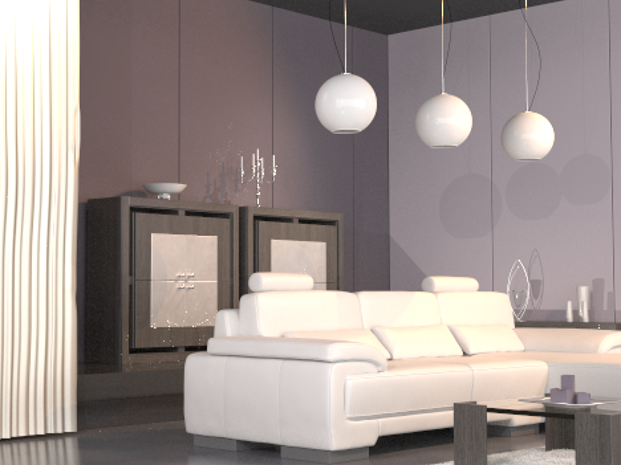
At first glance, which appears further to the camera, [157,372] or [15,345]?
[157,372]

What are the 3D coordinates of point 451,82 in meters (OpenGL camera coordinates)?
(1.15, 1.23, -9.89)

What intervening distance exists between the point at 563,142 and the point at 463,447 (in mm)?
4631

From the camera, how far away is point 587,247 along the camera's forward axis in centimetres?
907

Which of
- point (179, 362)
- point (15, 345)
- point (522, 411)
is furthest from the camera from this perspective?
point (179, 362)

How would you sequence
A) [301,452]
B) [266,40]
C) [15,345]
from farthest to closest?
[266,40], [15,345], [301,452]

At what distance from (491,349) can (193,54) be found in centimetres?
312

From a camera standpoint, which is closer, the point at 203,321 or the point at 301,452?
the point at 301,452

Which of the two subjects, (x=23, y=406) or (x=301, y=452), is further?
(x=23, y=406)

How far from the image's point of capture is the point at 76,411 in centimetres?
613

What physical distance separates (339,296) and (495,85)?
12.7 feet

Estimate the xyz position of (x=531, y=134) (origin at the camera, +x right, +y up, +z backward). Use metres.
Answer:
(1.29, 0.58, -7.15)

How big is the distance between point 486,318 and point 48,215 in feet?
9.25

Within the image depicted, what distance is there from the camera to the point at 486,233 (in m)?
9.63

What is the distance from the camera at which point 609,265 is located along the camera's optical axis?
29.4 feet

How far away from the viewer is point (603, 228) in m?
9.00

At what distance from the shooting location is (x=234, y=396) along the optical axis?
5517mm

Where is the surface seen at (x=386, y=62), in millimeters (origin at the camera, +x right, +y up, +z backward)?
(648, 1467, -10314)

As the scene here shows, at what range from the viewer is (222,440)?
221 inches

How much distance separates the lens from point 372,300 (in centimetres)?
652

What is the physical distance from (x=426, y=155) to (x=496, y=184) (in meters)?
0.72

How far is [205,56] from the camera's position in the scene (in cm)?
861

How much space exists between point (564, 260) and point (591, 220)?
36cm
